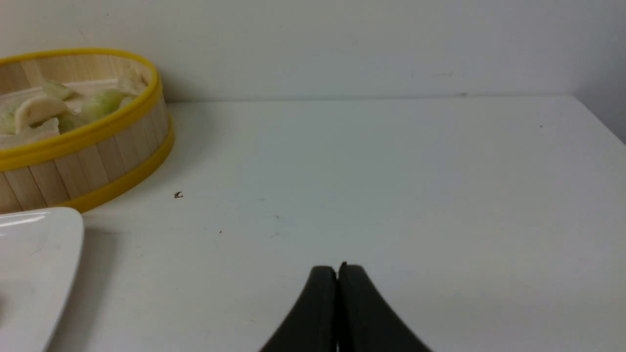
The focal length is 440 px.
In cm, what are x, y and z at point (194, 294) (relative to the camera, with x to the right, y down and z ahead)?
(-9.0, 7.8, 31.4)

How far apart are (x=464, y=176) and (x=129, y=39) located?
419mm

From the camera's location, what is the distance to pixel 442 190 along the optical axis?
16.18 inches

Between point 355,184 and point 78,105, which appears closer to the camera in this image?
point 355,184

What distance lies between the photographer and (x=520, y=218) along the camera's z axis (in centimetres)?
37.5

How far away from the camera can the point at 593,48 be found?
53.9cm

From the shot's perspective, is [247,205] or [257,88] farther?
[257,88]

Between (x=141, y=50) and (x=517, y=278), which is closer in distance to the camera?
(x=517, y=278)

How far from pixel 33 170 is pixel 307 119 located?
28.6 cm

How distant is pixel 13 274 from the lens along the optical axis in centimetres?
32.9

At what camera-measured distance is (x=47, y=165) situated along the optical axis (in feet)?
1.189

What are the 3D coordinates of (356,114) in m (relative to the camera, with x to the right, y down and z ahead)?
(0.042, -0.086, 0.545)

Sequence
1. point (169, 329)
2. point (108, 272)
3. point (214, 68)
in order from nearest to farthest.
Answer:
point (169, 329), point (108, 272), point (214, 68)

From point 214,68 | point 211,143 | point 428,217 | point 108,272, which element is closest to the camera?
point 108,272

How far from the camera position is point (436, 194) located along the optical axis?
407mm

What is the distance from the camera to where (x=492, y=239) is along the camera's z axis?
0.356 m

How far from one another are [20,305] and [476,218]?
350 millimetres

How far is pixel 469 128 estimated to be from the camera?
20.03 inches

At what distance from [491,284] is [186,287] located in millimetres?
218

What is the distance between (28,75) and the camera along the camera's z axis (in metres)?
0.534

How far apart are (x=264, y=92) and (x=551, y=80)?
36.7 centimetres

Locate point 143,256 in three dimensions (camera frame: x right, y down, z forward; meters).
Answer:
(-0.139, 0.057, 0.347)

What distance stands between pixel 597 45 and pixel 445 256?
1.248ft
